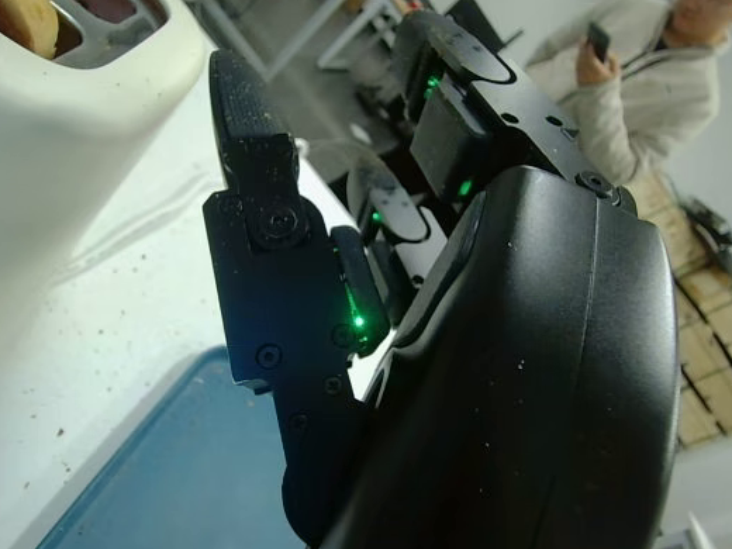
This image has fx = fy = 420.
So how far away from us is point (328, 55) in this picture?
2942 millimeters
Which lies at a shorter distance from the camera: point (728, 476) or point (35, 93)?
point (35, 93)
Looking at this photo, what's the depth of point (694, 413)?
2538 millimeters
